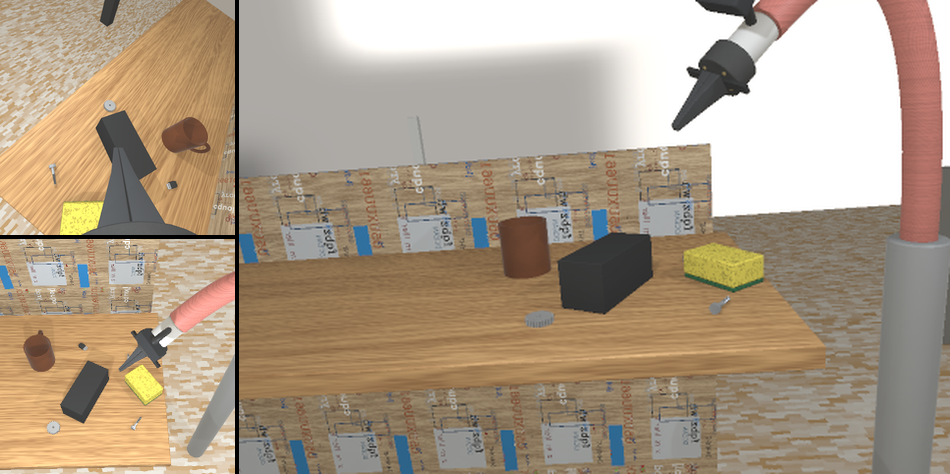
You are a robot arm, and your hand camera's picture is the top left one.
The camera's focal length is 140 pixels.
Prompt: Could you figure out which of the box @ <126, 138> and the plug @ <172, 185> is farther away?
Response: The plug

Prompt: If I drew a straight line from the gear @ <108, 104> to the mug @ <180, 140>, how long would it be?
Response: 8.6in

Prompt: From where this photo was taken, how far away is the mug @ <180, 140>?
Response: 15.4in

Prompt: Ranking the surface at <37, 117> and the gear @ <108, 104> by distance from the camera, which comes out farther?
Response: The surface at <37, 117>

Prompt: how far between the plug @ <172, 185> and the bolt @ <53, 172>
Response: 11.9in

